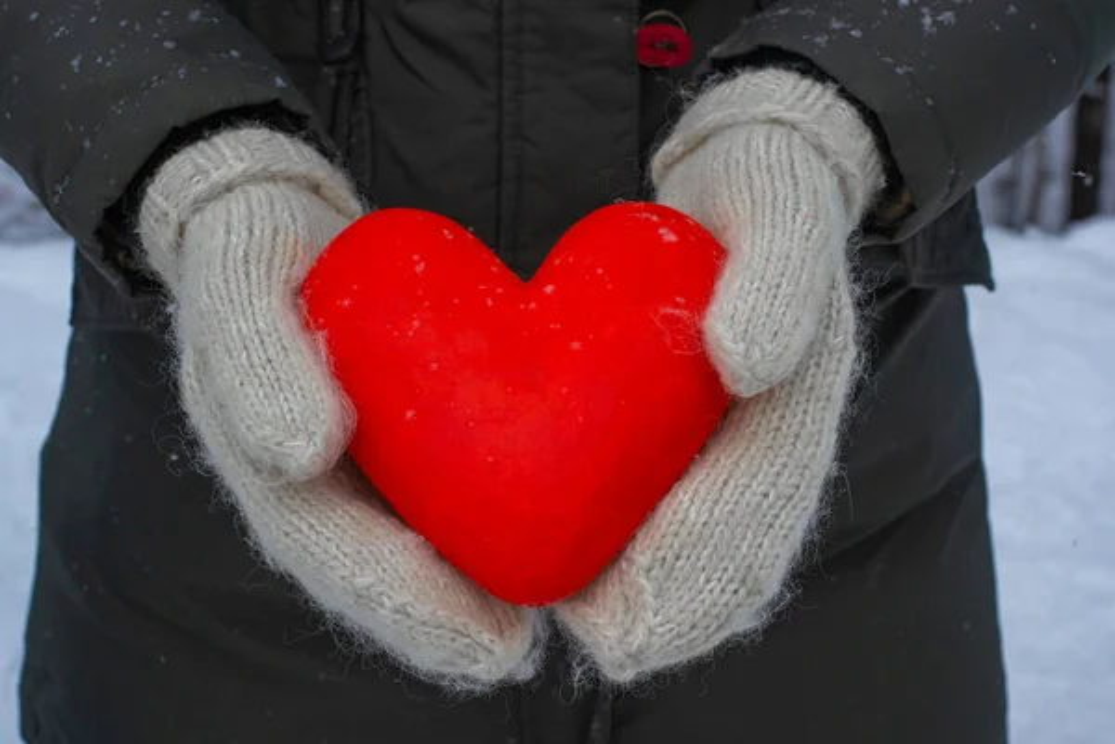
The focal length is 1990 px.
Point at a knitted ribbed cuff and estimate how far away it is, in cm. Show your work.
Location: (792, 112)
Endpoints: (690, 108), (878, 149)
Apparent span = sqrt((878 - 690)^2 + (149 - 108)^2) = 192 px
True span ≈ 7.8 cm
Distance = focal length * true span / apparent span = 1990 * 7.8 / 192 = 80.8 cm
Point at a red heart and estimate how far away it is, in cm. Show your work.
Location: (523, 385)
Endpoints: (311, 322), (708, 434)
Apparent span = sqrt((708 - 311)^2 + (434 - 322)^2) = 412 px
True span ≈ 15.8 cm
Distance = focal length * true span / apparent span = 1990 * 15.8 / 412 = 76.3 cm
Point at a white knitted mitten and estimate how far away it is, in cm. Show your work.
Location: (764, 354)
Endpoints: (681, 661), (809, 80)
Apparent span = sqrt((809 - 681)^2 + (661 - 80)^2) = 595 px
True span ≈ 22.7 cm
Distance = focal length * true span / apparent span = 1990 * 22.7 / 595 = 75.9 cm
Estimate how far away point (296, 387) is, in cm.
74.2
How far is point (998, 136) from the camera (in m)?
0.827
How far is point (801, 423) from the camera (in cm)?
76.3
